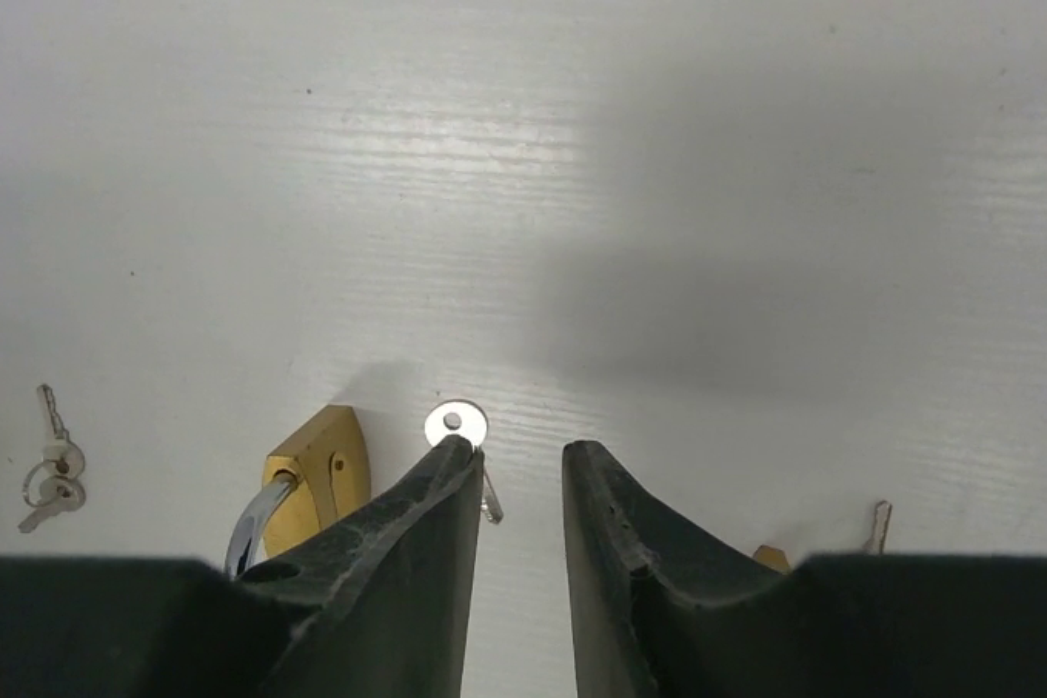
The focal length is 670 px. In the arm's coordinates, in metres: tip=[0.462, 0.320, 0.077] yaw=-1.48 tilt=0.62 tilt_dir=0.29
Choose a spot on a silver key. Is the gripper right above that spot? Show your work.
Silver key: at (62, 492)
Spot straight below the gripper: (547, 379)
Gap right in the picture: about -0.173 m
Gap up in the picture: about -0.049 m
Picture right, in the arm's axes = (cos(yaw), sin(yaw)) = (cos(-1.48), sin(-1.48)) = (0.091, -0.996)
Picture up, in the arm's axes = (-sin(yaw), cos(yaw)) = (0.996, 0.091)
Move = gap right * picture right + gap up * picture up = -0.173 * (0.091, -0.996) + (-0.049) * (0.996, 0.091) = (-0.065, 0.168) m
New position = tip + move = (0.462, 0.320) + (-0.065, 0.168) = (0.397, 0.488) m
Length of the move = sqrt((-0.065)^2 + 0.168^2) = 0.180 m
Lined up (within 0.02 m)? 0.180 >= 0.02, so no
